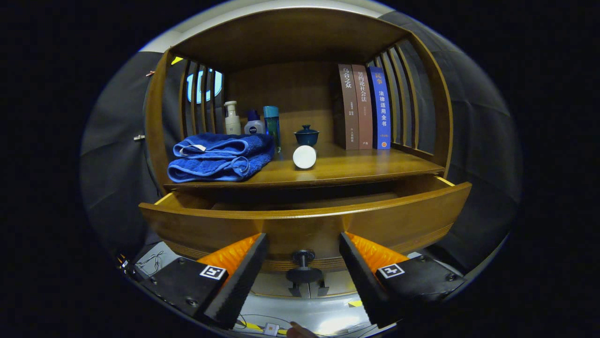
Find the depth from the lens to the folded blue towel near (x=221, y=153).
216 millimeters
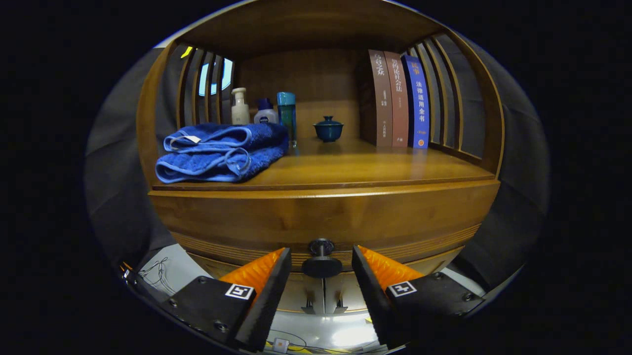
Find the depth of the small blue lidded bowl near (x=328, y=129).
337 millimeters
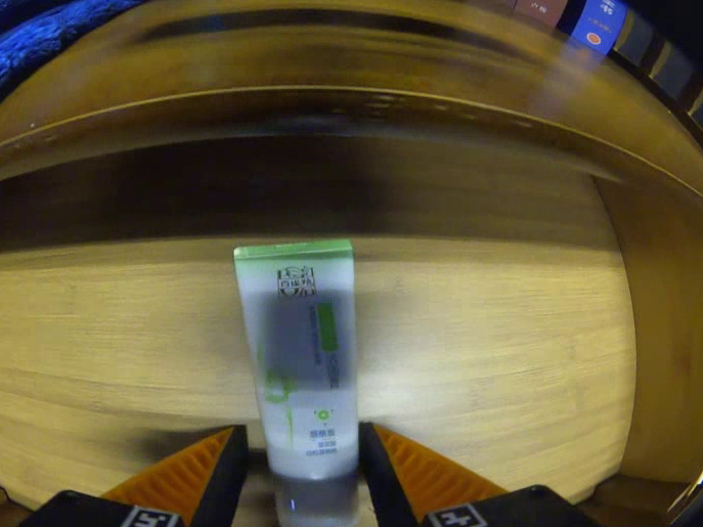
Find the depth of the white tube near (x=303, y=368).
112 millimeters
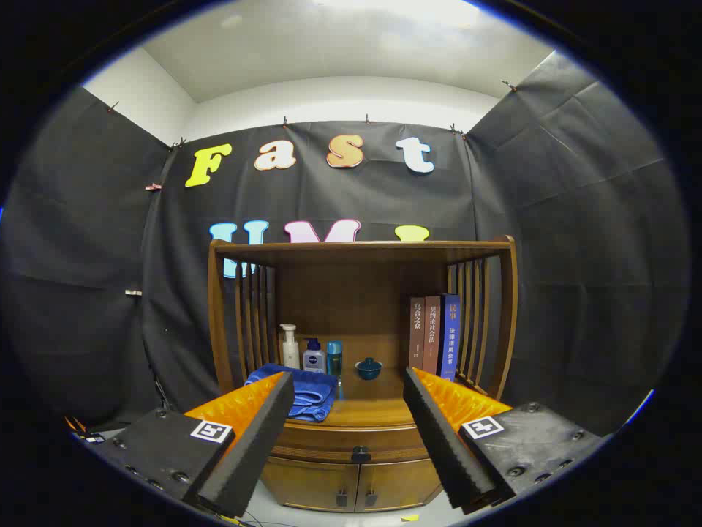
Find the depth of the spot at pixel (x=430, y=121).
1458 millimeters
